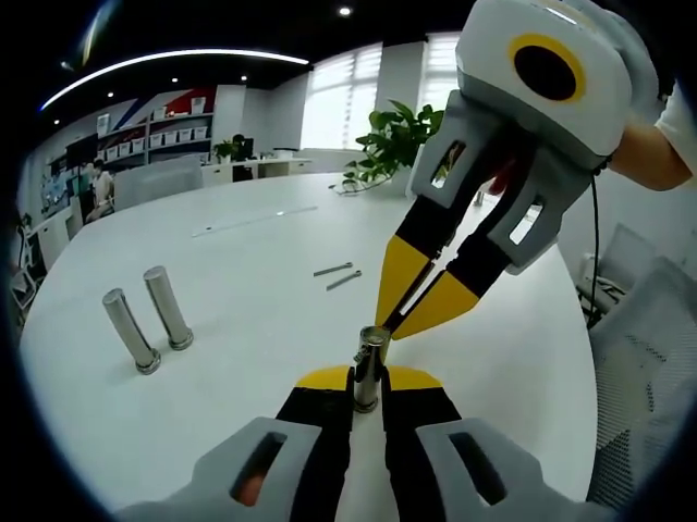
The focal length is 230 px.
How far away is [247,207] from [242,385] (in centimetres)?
47.2

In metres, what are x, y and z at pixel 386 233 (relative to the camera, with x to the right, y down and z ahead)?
(0.037, -0.057, 0.404)

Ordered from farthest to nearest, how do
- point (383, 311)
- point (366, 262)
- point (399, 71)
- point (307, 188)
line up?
point (399, 71)
point (307, 188)
point (366, 262)
point (383, 311)

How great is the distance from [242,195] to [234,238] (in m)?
0.38

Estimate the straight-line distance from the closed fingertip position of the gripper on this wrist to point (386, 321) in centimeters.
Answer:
3.0

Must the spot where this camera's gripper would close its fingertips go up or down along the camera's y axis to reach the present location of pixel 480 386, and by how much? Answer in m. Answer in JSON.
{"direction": "down", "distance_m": 0.032}

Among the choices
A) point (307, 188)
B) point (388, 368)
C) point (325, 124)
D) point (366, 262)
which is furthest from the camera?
point (325, 124)

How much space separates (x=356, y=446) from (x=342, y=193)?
69.3 centimetres

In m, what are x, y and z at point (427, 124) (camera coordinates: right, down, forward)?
(0.228, -0.514, 0.705)

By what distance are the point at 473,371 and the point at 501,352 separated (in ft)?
0.14

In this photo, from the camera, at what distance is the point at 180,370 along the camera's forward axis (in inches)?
4.47

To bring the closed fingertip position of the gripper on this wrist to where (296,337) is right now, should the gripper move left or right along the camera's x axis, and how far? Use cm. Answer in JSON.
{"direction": "left", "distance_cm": 5.7}

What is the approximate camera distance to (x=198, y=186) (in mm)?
751

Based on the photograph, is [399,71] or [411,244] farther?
[399,71]

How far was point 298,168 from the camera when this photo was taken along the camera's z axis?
114.34 inches

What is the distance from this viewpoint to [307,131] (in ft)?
11.76

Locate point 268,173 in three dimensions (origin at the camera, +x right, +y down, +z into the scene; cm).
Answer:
(-150.9, -143.8, 317.7)

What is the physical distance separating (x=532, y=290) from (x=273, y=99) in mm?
5794

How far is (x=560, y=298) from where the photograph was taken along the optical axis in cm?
26.1

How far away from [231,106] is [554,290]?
569.3cm

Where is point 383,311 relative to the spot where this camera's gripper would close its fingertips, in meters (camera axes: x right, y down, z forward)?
(0.006, -0.034, 0.002)

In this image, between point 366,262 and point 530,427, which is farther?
point 366,262

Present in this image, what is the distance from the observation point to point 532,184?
82mm

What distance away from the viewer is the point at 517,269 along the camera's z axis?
9.7cm

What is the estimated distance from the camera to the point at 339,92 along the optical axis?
292.2cm

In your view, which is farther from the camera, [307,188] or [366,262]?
[307,188]

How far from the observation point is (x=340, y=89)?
2891 mm
